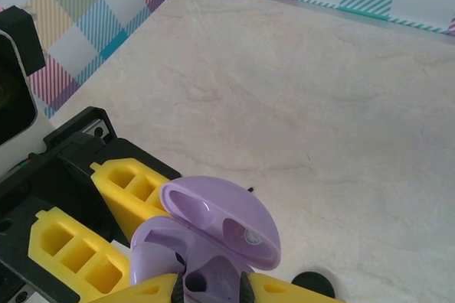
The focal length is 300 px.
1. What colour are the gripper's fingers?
Yellow and black
2. Robot, is the spot @ (313, 283) under 7.7 inches from your finger tips?
No.
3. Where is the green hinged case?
The hinged case is purple, not green; it's at the bottom, between the gripper fingers.
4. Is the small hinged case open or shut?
Open
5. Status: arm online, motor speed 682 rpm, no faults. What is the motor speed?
682 rpm
